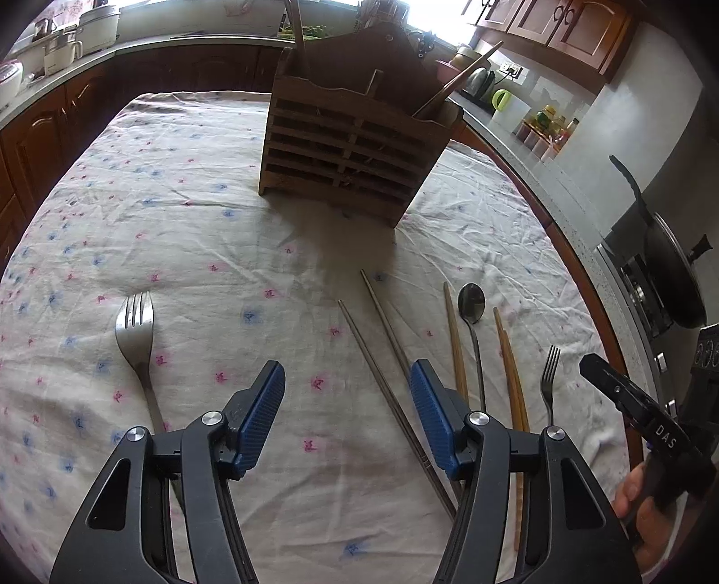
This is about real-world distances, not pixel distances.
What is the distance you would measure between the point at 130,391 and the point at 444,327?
0.233 meters

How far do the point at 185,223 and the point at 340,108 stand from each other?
0.151 metres

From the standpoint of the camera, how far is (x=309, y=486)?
0.126 metres

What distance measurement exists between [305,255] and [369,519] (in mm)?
192

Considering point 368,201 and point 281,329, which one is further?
point 368,201

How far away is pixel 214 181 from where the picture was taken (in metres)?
0.231

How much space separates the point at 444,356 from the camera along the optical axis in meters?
0.204

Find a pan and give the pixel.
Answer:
(674, 269)

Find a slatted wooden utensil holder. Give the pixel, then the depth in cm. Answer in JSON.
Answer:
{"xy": [355, 152], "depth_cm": 21.0}

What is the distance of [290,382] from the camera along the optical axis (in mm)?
158

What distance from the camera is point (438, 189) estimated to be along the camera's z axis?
35.8 centimetres

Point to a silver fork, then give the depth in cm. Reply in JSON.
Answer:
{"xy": [135, 323], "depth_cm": 13.1}

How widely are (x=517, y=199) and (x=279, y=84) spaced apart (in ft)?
1.661

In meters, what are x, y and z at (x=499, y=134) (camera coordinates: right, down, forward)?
(0.480, -0.498, 0.661)

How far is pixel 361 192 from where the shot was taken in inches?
9.56

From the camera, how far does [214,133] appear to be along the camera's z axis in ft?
0.924

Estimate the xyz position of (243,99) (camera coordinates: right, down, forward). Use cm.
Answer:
(-17.3, -33.0, 36.0)

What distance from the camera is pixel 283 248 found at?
0.212 m

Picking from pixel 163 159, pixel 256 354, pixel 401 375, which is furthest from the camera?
pixel 163 159

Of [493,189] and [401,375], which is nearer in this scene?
[401,375]
